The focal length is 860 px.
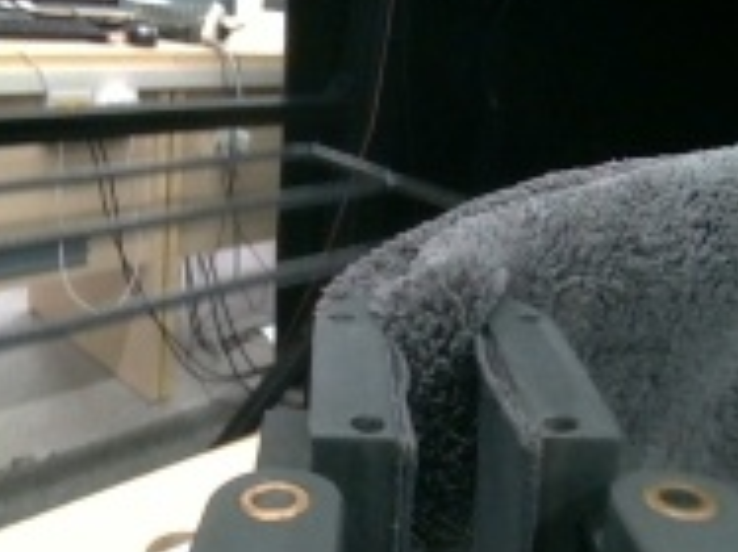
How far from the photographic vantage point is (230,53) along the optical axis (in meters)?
1.666

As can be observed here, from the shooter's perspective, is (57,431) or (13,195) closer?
(13,195)

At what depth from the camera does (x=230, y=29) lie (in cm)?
186.0

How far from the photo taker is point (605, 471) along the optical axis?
78 millimetres

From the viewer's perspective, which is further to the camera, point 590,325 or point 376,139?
point 376,139

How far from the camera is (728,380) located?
0.161 meters

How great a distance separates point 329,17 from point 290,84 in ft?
0.417

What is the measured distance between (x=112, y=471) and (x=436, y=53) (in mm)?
965

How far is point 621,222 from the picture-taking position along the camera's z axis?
0.134m

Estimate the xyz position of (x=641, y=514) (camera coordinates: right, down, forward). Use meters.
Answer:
(0.022, 0.020, 0.070)

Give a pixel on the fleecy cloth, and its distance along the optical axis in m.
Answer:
(664, 321), 0.142 m

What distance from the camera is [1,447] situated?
5.270 feet

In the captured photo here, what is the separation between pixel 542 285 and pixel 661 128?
127.1cm

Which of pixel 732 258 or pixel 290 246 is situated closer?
pixel 732 258

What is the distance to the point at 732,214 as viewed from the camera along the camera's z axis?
14.2 centimetres

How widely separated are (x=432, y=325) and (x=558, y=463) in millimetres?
31

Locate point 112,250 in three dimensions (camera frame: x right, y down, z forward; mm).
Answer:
(-494, -49, 1635)

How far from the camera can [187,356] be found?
6.142 feet
